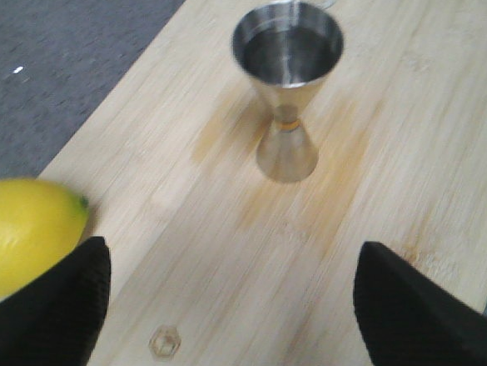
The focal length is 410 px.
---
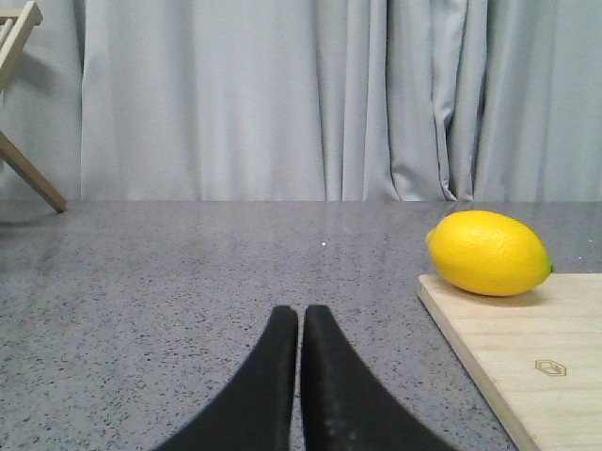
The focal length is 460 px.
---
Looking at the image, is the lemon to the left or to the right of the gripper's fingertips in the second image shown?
Right
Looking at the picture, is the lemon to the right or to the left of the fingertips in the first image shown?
Left
